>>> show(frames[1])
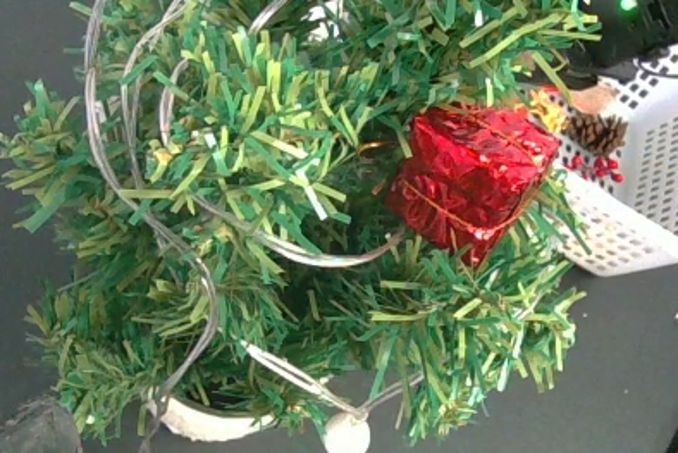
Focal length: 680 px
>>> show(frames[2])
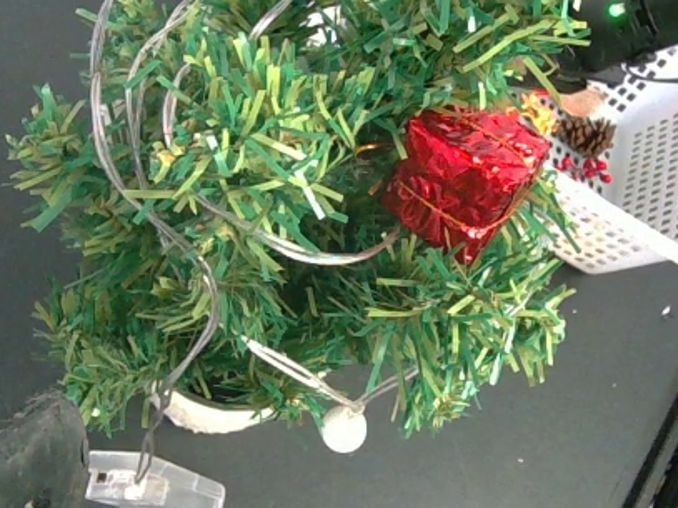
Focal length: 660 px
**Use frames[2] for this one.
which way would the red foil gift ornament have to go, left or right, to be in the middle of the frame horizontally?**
left

